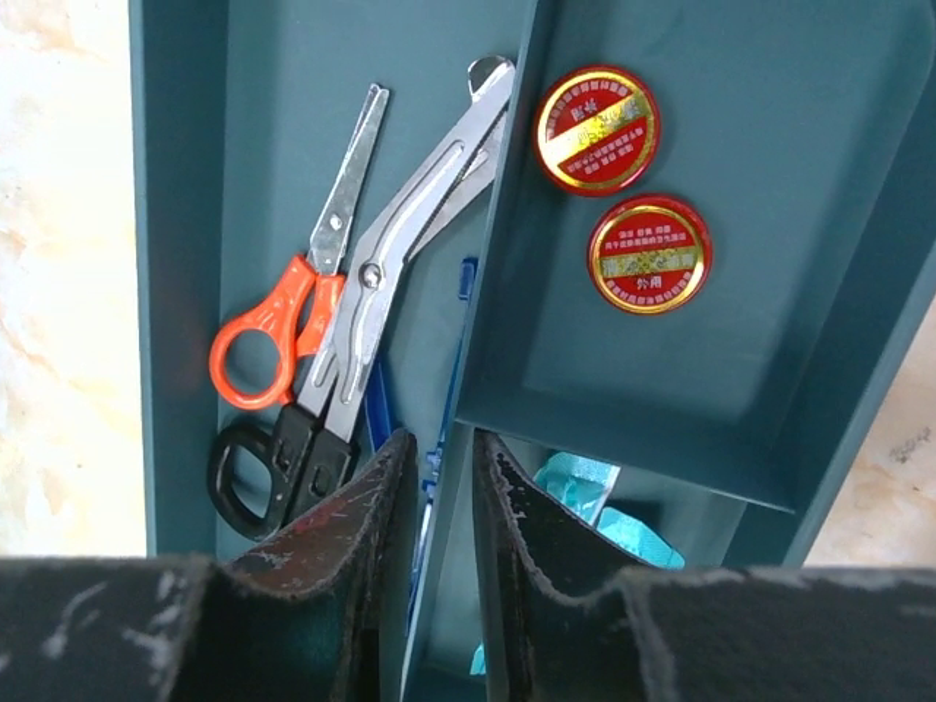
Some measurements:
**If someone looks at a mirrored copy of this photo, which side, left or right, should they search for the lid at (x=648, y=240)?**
left

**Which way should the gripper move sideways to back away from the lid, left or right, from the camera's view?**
left

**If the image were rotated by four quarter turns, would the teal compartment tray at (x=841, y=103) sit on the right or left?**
right

